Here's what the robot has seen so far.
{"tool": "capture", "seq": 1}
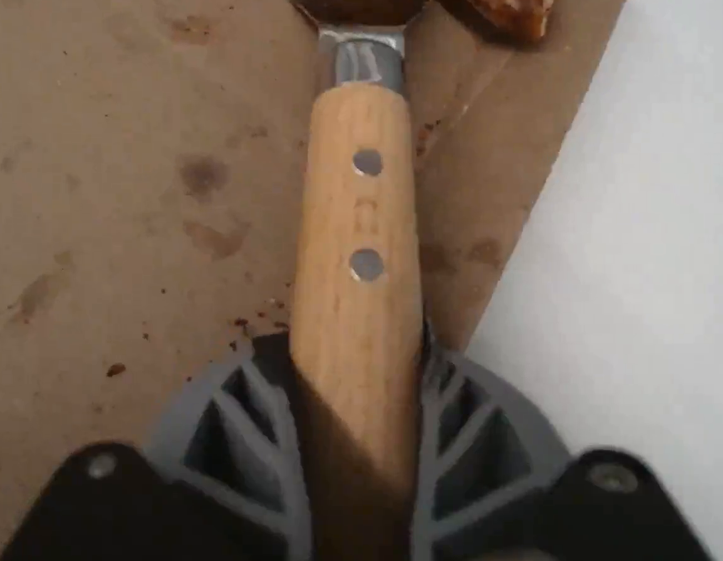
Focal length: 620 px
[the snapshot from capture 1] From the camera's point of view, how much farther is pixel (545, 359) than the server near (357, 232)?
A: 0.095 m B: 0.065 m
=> B
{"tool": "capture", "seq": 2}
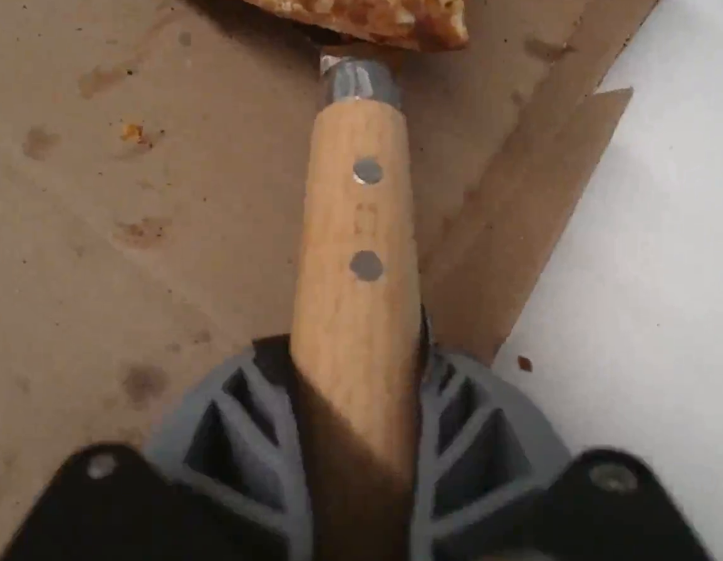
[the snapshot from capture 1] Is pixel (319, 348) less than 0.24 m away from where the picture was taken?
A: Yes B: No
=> A
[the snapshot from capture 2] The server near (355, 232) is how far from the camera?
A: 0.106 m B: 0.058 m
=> A
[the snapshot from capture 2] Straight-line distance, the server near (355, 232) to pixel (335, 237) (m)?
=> 0.004 m.
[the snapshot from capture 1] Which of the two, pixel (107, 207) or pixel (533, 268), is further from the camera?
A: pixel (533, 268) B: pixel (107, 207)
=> A
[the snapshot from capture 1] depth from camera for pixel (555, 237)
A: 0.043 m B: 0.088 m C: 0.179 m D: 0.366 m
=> C
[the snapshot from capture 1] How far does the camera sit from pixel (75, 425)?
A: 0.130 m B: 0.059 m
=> A
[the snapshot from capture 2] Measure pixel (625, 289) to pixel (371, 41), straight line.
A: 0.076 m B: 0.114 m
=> B
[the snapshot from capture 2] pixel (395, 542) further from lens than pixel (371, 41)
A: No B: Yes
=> A
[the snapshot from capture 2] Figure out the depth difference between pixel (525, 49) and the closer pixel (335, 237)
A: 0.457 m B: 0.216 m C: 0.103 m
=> C
